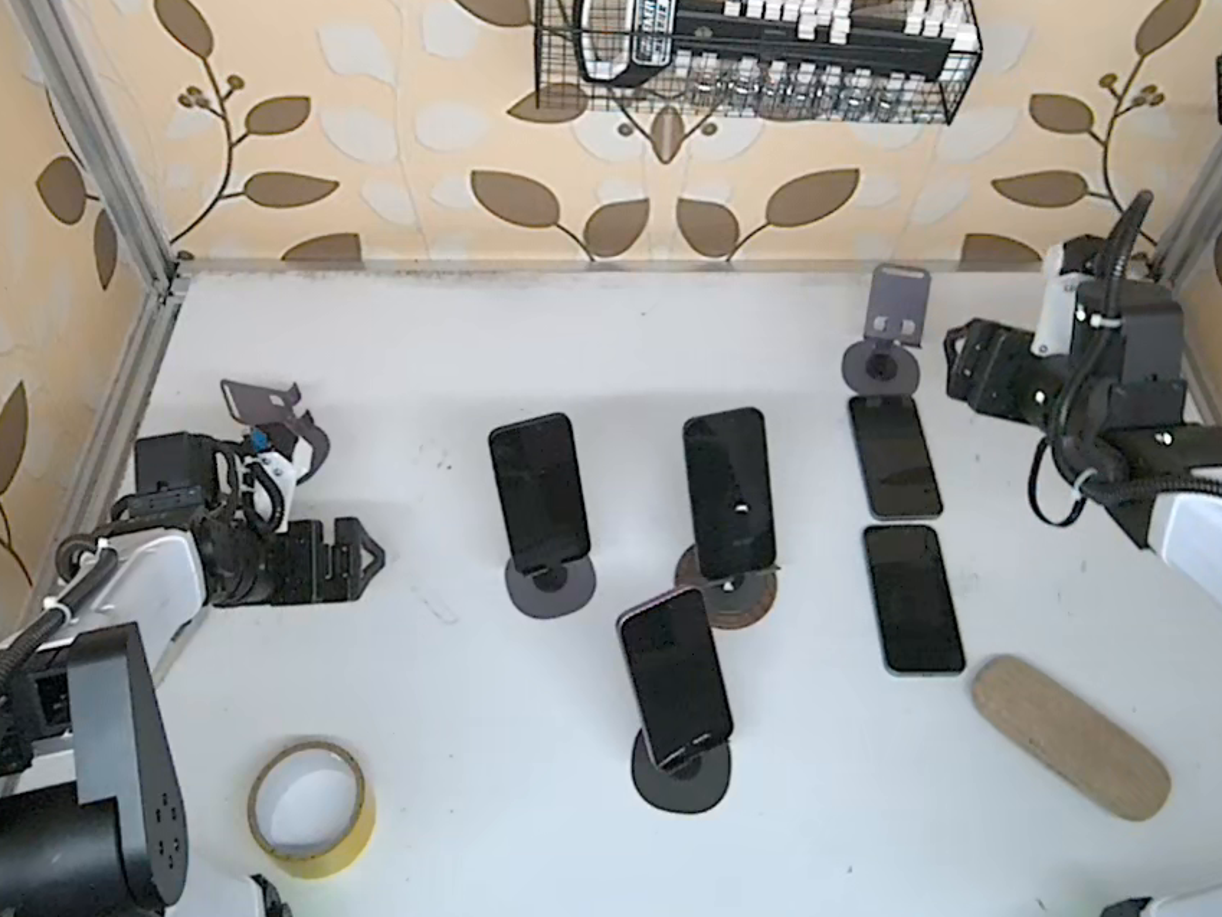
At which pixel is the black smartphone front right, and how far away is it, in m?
(897, 461), 1.058 m
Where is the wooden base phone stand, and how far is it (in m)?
(739, 602), 0.964 m
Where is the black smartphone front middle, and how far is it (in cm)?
(674, 665), 78.9 cm
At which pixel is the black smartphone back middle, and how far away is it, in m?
(723, 449), 0.880 m
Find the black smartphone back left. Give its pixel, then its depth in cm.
(547, 495), 91.1 cm
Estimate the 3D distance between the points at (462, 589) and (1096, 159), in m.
0.80
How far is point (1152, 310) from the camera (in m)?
0.65
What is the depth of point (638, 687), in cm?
77.5
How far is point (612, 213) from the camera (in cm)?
120.6
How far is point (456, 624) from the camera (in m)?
0.96
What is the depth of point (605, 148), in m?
1.14
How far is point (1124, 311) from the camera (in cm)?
65.2
